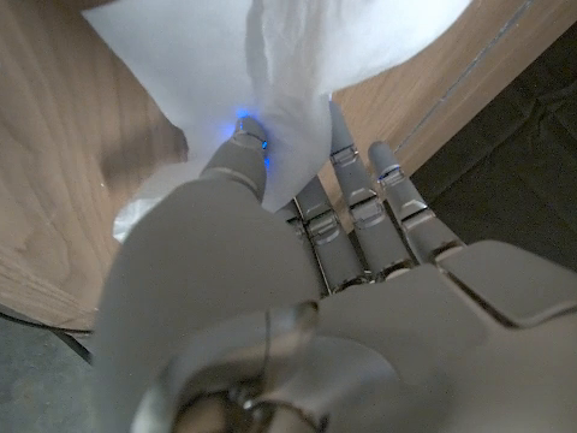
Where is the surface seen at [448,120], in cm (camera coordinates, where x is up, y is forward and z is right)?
(15.8, 45.8, 29.0)

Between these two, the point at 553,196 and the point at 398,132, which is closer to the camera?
the point at 398,132

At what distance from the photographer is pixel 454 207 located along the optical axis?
2.090 feet

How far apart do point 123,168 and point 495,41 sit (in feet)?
1.253

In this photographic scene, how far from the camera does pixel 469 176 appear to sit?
0.584 meters

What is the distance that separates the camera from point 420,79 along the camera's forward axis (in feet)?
0.866

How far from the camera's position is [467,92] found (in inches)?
14.81

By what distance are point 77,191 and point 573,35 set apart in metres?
0.665

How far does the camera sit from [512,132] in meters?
0.491

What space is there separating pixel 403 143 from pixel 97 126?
1.300 feet

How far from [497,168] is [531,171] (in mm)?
61

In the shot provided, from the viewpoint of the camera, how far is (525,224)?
1.701ft

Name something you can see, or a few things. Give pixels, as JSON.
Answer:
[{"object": "tissue", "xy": [286, 72]}]

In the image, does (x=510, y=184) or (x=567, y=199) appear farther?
(x=510, y=184)

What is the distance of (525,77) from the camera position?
451 mm

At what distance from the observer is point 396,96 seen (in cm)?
26.5

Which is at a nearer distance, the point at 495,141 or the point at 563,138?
the point at 563,138

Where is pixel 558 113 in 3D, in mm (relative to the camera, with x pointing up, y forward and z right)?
(167, 428, 477)
